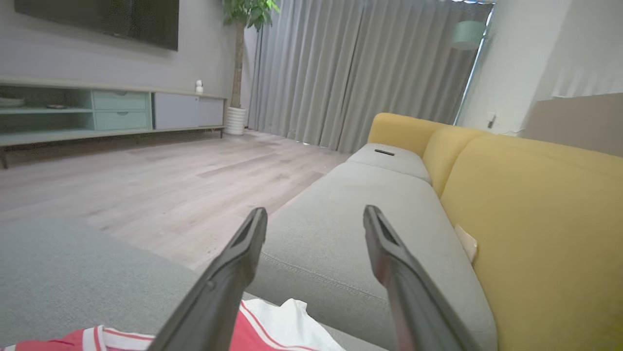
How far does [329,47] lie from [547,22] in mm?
2517

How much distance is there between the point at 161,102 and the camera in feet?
6.790

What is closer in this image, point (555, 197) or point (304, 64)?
point (555, 197)

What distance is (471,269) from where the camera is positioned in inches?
23.39

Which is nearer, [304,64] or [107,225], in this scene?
[107,225]

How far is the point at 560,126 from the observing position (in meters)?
0.990

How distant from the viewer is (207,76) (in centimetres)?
290.4

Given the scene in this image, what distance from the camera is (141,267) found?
379 millimetres

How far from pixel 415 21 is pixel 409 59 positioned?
0.425 meters

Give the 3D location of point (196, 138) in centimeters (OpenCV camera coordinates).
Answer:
(-133.2, -65.4, 276.3)

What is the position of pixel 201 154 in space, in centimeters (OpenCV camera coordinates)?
(-101.7, -37.5, 221.5)

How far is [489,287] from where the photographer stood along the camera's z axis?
22.48 inches

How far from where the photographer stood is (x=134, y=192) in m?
1.353

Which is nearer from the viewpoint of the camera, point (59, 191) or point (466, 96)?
point (59, 191)

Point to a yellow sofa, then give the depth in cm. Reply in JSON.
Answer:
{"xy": [535, 205], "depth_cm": 51.1}

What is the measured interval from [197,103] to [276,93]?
5.055 feet

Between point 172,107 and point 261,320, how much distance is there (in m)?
2.425

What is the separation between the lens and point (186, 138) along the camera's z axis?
2.678 meters
